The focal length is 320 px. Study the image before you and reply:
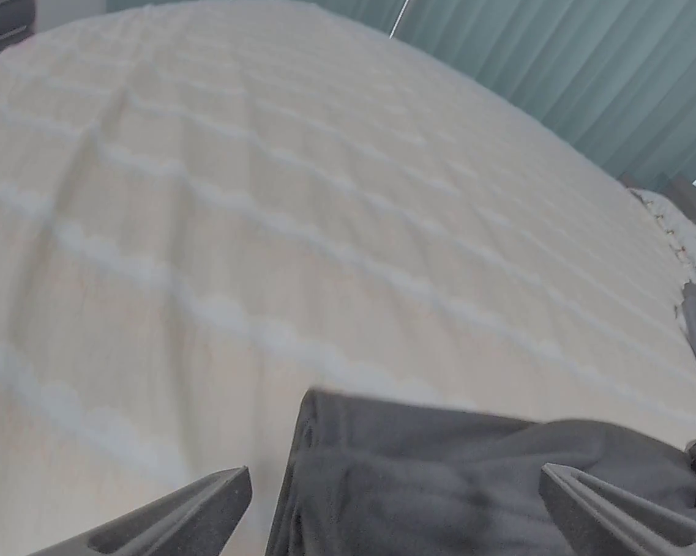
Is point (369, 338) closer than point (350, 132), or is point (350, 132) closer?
point (369, 338)

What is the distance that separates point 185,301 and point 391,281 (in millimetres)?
124

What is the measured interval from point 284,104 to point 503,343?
1.040 ft

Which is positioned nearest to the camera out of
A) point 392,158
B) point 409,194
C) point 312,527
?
point 312,527

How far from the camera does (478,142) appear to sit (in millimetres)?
476

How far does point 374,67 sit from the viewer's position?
0.55 m

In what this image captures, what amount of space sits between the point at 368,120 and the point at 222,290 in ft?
0.96

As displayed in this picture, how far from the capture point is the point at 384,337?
18.0 cm

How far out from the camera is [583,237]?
407mm

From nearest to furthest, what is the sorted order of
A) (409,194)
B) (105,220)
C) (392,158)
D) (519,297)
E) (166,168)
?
(105,220) → (166,168) → (519,297) → (409,194) → (392,158)

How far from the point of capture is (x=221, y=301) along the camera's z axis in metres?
0.16

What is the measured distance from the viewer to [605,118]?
3.742ft

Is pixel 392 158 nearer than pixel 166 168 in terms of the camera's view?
No

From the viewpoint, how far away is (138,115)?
24.2 cm

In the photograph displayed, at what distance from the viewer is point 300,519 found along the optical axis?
4.05 inches

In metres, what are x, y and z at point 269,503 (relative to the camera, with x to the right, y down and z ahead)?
(-0.034, 0.089, 0.109)

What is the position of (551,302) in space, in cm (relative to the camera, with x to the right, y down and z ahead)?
(19.0, 1.9, 26.2)

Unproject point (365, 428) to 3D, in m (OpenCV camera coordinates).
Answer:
(0.007, 0.067, 0.133)

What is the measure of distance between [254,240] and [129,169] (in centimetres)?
11.1

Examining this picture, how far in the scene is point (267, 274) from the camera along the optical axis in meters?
0.18

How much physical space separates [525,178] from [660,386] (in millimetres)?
363

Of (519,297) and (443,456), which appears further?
(519,297)

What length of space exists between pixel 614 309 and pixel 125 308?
0.47 metres
